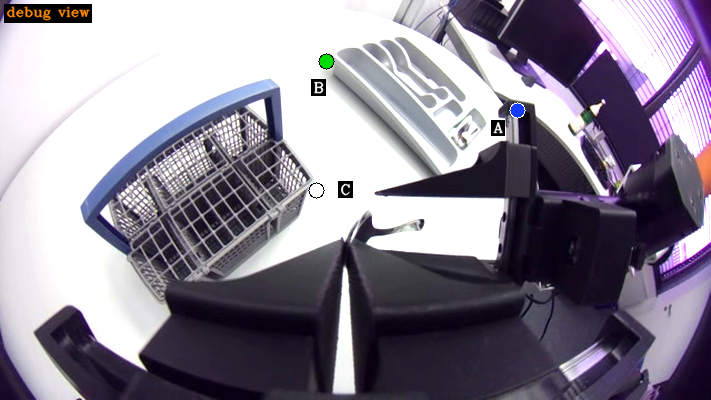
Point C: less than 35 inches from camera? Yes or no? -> yes
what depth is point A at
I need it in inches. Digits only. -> 4.8
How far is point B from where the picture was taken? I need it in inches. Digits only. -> 22.0
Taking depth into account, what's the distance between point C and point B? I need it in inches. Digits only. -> 13.4
